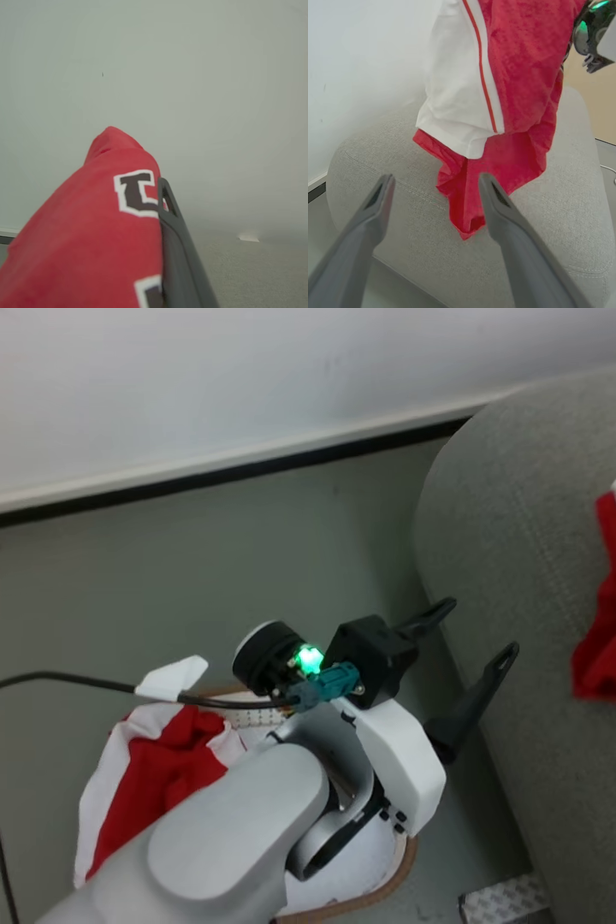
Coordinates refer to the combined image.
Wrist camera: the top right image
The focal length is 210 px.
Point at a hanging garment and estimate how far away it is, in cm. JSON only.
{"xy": [500, 85], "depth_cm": 20.4}
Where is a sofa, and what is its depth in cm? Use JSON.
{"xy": [565, 223], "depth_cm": 32.1}
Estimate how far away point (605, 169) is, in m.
1.124
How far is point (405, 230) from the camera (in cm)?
36.3
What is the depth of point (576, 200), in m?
0.355
